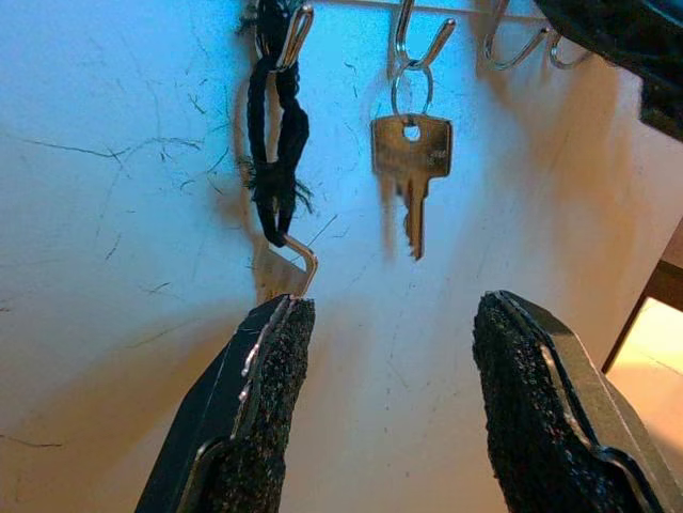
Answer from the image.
The actual distance between the spot at (274, 298) and the spot at (19, 298) is close to 0.041 m.
From where the picture was taken, the spot at (216, 76) is about 0.078 m away.
Measured from the camera, the spot at (210, 290) is 0.078 m away.
The spot at (346, 118) and the spot at (284, 332) are 0.049 m apart.
